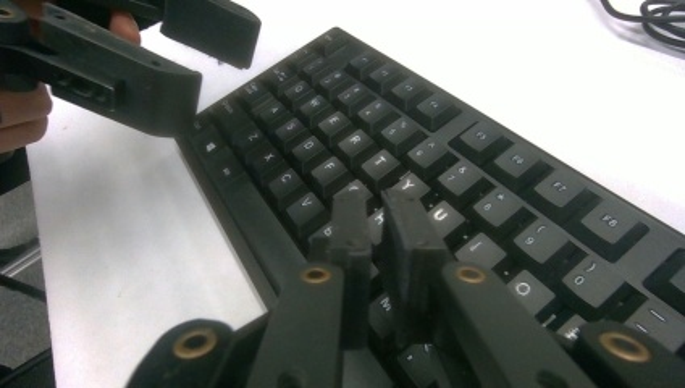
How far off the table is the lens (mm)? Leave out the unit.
143
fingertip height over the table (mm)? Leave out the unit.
47
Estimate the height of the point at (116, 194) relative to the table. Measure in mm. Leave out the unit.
0
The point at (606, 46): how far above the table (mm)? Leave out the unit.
0
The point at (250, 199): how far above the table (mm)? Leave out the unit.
18
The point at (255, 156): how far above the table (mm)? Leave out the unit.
19
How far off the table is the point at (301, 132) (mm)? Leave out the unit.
20
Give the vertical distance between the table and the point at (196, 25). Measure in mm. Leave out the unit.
61
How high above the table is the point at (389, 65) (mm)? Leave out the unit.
22
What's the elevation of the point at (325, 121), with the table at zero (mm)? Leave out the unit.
21
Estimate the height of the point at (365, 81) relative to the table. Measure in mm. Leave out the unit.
20
